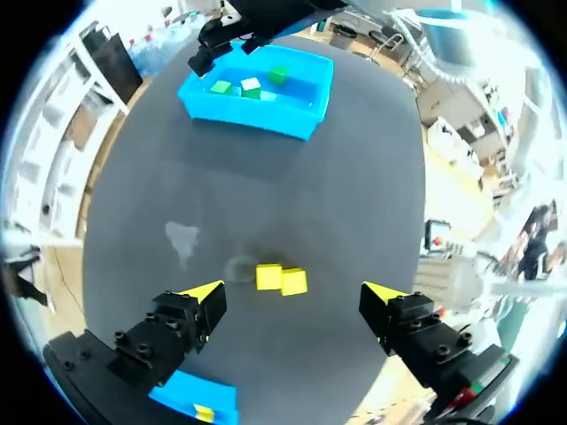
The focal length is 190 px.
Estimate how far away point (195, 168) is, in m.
0.261
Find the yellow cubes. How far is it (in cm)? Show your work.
Pixel: (268, 276)
Edge pixels: (255, 277), (281, 277)
Apparent span = 281 − 255 = 26 px
Actual span ≈ 3.3 cm
Distance = focal length × actual span / apparent span = 190 × 3.3 / 26 = 24.1 cm
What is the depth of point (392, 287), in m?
0.294
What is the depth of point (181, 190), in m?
0.253
